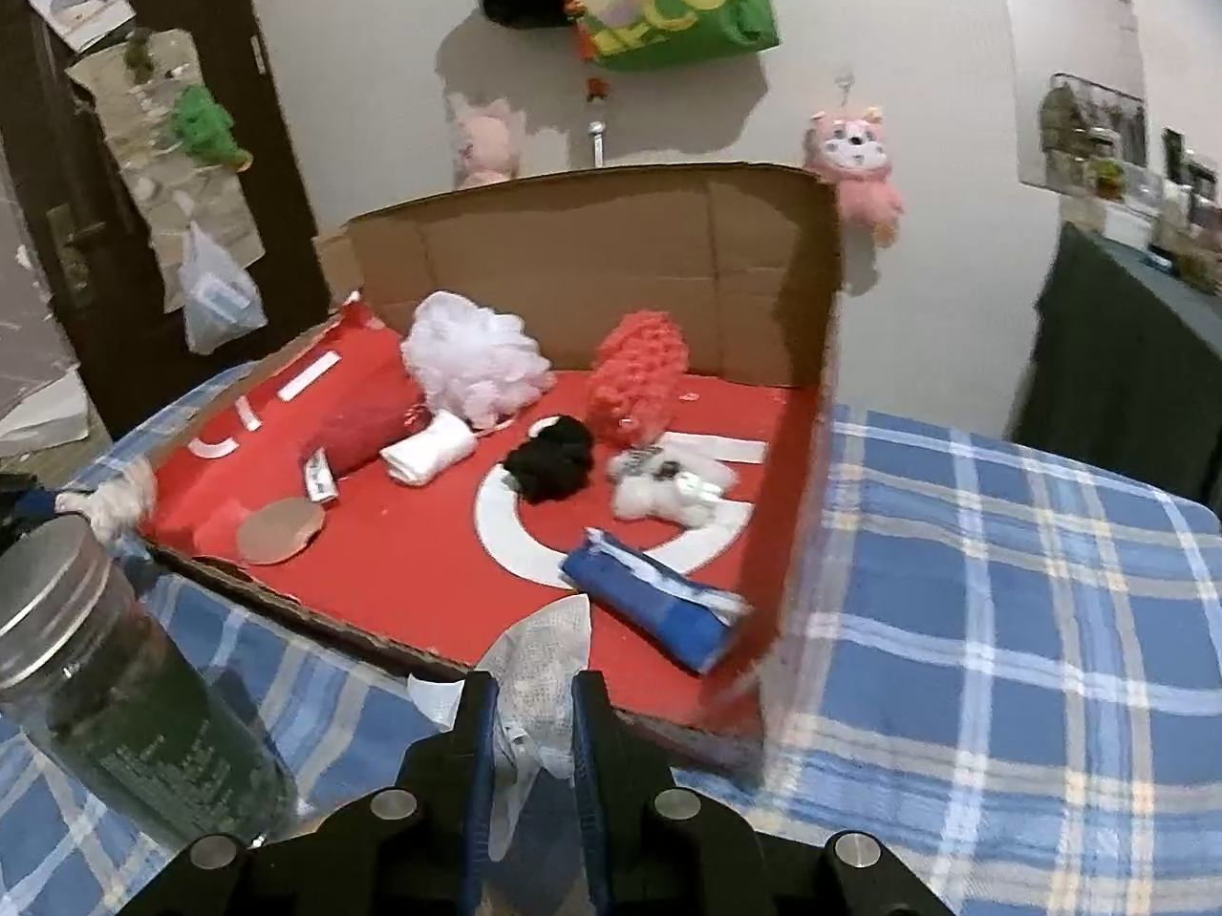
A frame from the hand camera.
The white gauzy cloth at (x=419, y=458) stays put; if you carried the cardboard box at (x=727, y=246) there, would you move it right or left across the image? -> left
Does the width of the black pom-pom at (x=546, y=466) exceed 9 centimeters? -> no
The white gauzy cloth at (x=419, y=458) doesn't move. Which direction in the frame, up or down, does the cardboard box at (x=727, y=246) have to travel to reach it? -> down
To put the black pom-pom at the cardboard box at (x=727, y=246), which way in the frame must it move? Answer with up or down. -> up
